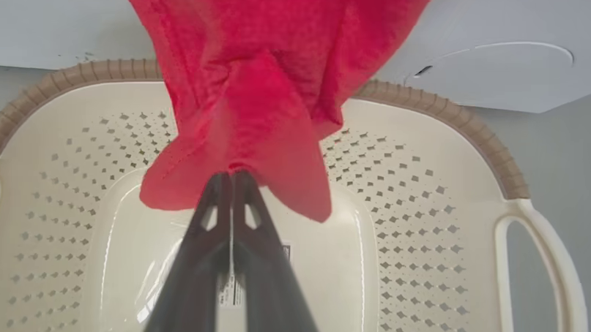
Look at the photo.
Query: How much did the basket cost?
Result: Can't tell from the photo.
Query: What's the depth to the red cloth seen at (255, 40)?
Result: 156 millimetres
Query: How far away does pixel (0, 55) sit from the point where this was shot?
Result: 275 millimetres
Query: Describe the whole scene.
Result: A dark gripper reaches up from the bottom of the view and meets a piece of red fabric. Behind it is a cream plastic basket with small holes in its sides, a tan ribbed rim and a handle on the right. The basket sits on a grey surface, with something white along the top of the view.
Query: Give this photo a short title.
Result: Gripper holding red cloth over basket
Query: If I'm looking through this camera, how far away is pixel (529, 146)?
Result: 417 millimetres
